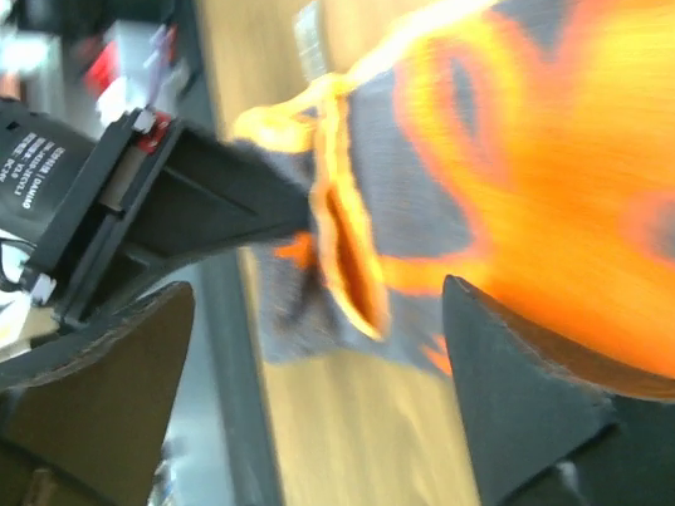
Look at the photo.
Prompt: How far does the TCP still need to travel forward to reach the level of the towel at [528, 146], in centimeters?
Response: ~2.7 cm

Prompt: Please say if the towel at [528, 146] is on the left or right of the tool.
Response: right

